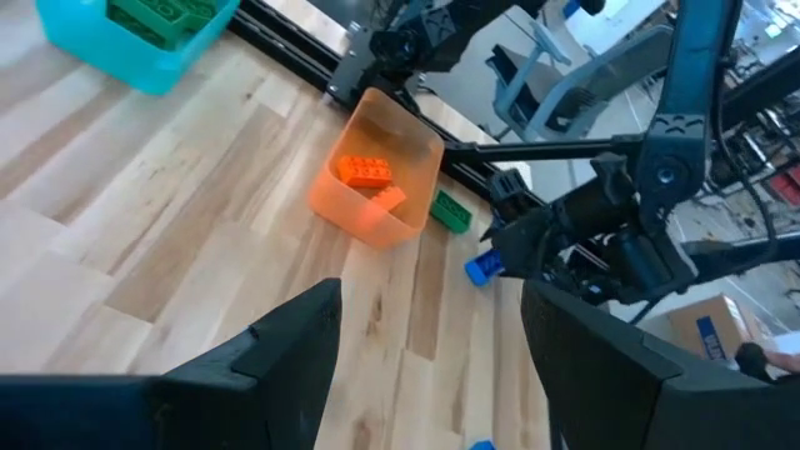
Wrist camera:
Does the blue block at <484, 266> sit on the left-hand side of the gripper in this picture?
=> No.
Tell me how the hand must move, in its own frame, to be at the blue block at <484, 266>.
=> 3.8 in to the right, 6.9 in down, 15.5 in forward.
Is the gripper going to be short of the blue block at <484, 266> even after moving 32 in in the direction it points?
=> No.
